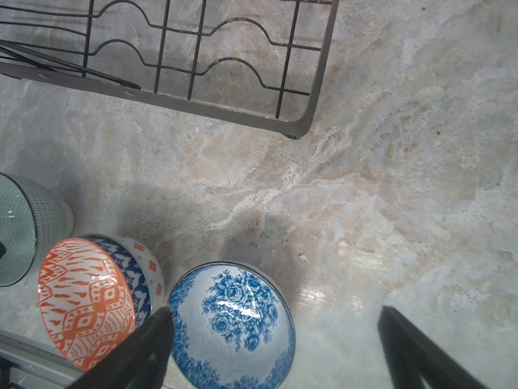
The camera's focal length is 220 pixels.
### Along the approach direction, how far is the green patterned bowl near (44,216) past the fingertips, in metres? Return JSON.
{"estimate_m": 0.131}

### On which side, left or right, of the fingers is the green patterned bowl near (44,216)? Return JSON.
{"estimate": "left"}

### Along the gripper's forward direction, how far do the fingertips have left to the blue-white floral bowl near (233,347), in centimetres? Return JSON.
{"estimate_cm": 7.2}

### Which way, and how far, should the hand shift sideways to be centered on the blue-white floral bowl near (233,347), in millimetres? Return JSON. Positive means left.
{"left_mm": 42}

